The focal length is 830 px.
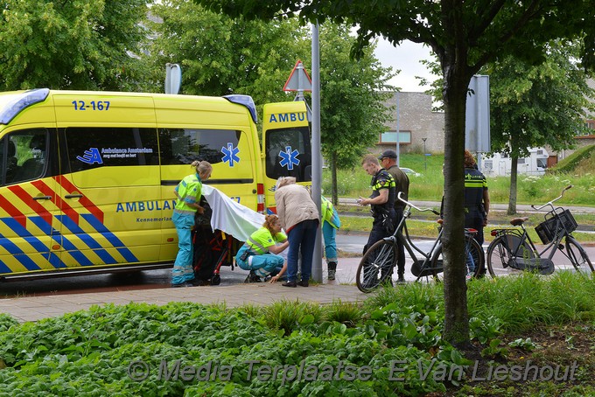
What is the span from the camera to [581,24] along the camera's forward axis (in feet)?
22.0

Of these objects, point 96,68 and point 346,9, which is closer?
point 346,9

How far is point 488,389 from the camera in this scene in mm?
5324

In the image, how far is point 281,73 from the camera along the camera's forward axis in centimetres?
2477

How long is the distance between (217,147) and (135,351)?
7257mm

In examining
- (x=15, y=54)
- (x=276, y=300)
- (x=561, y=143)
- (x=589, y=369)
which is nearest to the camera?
(x=589, y=369)

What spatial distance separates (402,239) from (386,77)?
25.5 meters

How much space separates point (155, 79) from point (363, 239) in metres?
8.39

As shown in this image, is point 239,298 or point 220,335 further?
point 239,298

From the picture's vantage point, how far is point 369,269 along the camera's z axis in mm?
10266

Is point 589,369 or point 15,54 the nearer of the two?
point 589,369

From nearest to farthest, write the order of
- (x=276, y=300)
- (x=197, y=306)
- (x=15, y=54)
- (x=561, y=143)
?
(x=197, y=306) → (x=276, y=300) → (x=15, y=54) → (x=561, y=143)

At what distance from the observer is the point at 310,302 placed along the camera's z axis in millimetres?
7855

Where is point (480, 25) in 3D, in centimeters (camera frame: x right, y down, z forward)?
(138, -130, 628)

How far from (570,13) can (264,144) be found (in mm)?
8013

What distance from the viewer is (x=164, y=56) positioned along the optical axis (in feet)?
85.4

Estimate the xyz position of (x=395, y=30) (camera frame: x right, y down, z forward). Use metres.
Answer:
(0.80, -1.37, 6.78)

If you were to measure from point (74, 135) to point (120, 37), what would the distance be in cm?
1137

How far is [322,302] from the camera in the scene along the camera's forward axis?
8320mm

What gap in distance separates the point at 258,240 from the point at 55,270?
8.96 ft

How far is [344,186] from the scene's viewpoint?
46375 mm

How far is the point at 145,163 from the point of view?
11672 millimetres

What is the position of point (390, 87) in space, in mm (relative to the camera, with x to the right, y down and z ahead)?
(3928, -4703, 35062)
